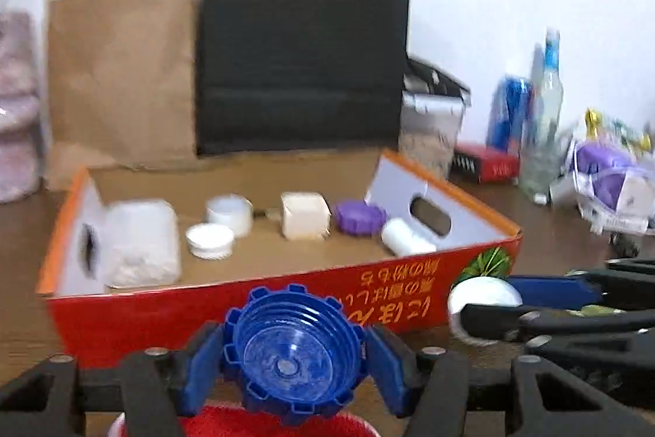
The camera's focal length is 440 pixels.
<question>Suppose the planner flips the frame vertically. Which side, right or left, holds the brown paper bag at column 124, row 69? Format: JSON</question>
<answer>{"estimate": "left"}</answer>
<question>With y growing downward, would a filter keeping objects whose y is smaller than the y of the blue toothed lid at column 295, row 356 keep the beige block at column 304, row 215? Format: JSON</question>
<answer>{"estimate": "yes"}</answer>
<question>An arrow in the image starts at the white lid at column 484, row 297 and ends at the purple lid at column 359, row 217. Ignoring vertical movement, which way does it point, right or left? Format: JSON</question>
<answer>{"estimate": "left"}</answer>
